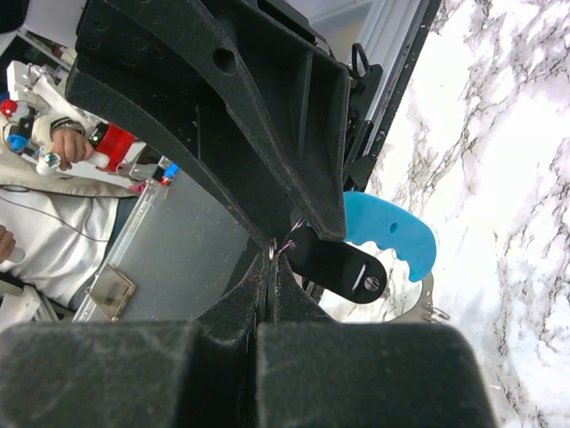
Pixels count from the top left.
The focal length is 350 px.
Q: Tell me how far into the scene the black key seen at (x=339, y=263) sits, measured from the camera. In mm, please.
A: 157 millimetres
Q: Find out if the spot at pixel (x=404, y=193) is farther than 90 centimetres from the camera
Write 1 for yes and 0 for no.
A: 0
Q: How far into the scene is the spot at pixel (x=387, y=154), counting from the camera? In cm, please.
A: 40.0 centimetres
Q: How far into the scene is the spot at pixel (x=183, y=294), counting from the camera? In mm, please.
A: 535 millimetres
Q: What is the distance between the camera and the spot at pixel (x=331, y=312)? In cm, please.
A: 35.5 centimetres
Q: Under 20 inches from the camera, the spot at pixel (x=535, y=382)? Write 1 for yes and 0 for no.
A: 1
